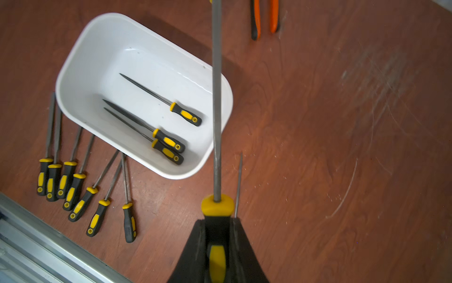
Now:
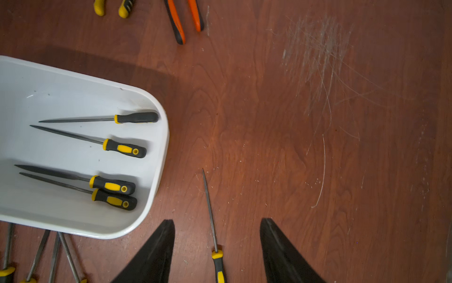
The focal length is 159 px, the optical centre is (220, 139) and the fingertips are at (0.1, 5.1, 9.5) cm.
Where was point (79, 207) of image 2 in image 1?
[141, 147]
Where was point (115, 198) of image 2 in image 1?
[169, 151]
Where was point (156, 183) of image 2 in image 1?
[209, 152]
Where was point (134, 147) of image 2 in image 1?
[194, 116]
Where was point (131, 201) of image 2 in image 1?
[180, 158]
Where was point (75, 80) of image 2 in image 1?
[169, 48]
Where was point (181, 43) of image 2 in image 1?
[254, 38]
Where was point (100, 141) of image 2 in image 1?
[169, 103]
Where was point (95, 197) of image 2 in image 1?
[154, 145]
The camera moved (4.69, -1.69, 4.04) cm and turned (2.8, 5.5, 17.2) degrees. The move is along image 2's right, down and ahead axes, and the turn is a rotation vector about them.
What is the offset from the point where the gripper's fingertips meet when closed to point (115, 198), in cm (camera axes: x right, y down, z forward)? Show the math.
In image 1: (169, 151)
Lens distortion: small
With the camera's turn undone = (169, 151) rotated by (-2.8, -5.5, -17.2) degrees = (159, 177)
Shift in x = 159 - 115 = 44 px
Pixels from centre = 159 - 220 = -61 px
Depth = (focal length * move right - pixels from centre * move ahead) / shift = (159 * 4.69 - (-61) * 4.04) / 44 = (745.71 - (-246.44)) / 44 = 992.15 / 44 = 22.5 cm
Right of the camera ≈ -14.9 cm
Down from the camera ≈ 7.8 cm
Offset = (right, down, depth) - fingertips = (-14.9, 7.8, 22.5) - (0.1, 5.1, 9.5) = (-15.0, 2.7, 13.0) cm
Between the fingers? no
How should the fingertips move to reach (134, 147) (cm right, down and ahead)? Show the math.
In image 1: (194, 116)
Lens distortion: small
With the camera's turn undone = (194, 116) rotated by (-2.8, -5.5, -17.2) degrees = (174, 134)
Shift in x = 174 - 134 = 40 px
Pixels from centre = 174 - 220 = -46 px
Depth = (focal length * move right - pixels from centre * move ahead) / shift = (159 * 4.69 - (-46) * 4.04) / 40 = (745.71 - (-185.84)) / 40 = 931.55 / 40 = 23.3 cm
Right of the camera = (x - centre x) * depth / focal length = (134 - 220) * 23.3 / 159 = -12.6 cm
Down from the camera = (y - centre y) * depth / focal length = (147 - 139) * 23.3 / 159 = 1.2 cm
Offset = (right, down, depth) - fingertips = (-12.6, 1.2, 23.3) - (0.1, 5.1, 9.5) = (-12.7, -3.9, 13.8) cm
Between the fingers? no
